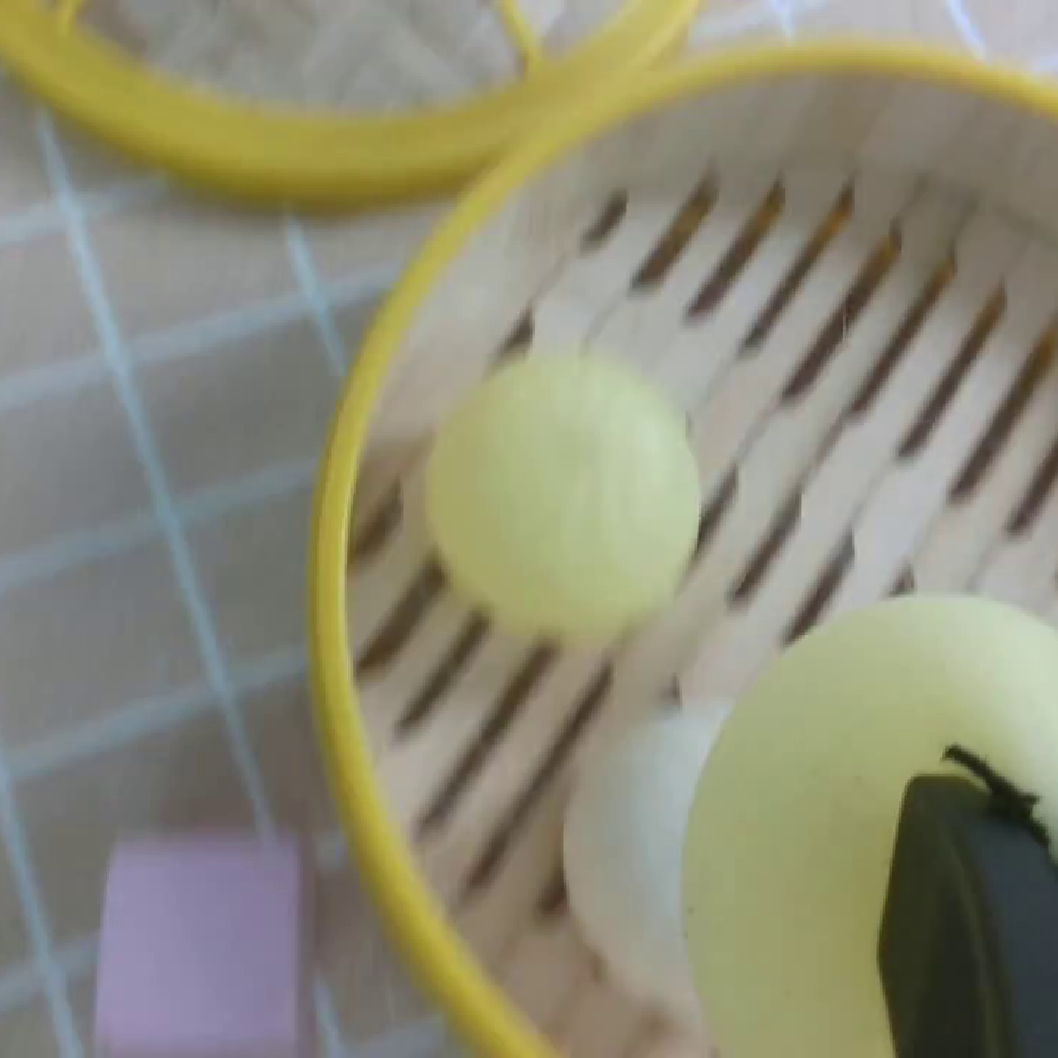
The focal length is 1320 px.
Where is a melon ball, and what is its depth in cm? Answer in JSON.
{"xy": [565, 468], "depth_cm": 24.7}
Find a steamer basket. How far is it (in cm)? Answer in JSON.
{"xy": [1021, 376], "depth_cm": 30.8}
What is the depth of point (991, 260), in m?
0.311
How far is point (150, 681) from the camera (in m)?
0.288
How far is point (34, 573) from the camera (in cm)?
29.3
